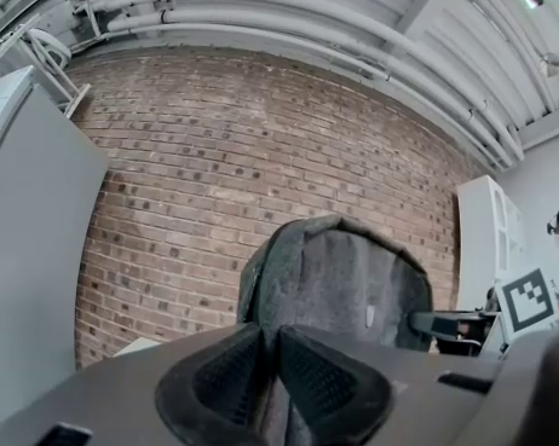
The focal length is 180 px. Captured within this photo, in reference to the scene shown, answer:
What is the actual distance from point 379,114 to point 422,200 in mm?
650

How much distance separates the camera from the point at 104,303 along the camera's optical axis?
1.881ft

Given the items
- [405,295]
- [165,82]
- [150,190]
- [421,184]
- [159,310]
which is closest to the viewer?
[405,295]

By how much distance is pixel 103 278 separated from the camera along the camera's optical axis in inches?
23.45

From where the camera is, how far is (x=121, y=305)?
59.3 centimetres

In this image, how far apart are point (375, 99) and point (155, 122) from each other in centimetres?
145.0

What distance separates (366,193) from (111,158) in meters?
1.345

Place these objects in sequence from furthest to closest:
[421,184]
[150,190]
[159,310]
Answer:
1. [421,184]
2. [150,190]
3. [159,310]

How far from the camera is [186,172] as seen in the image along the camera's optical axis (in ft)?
2.519

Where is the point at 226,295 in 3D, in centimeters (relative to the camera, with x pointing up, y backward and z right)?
(-30.1, -70.1, -21.6)

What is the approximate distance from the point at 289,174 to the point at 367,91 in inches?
39.56

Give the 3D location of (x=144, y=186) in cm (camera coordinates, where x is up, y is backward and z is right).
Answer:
(17.7, -71.6, -61.9)

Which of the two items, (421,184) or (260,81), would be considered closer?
(260,81)

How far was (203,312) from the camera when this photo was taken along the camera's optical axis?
0.667 m

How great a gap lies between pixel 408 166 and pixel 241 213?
110.0 cm

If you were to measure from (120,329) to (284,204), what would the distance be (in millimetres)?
954

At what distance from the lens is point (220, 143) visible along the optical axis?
82.8cm

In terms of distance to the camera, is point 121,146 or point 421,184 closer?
point 121,146

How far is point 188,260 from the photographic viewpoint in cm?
69.7

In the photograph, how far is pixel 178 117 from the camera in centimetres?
81.4

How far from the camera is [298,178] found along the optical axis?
868mm

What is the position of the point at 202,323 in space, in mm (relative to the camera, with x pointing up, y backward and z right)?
(-418, -657, -317)

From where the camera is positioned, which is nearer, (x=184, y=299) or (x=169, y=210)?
(x=184, y=299)
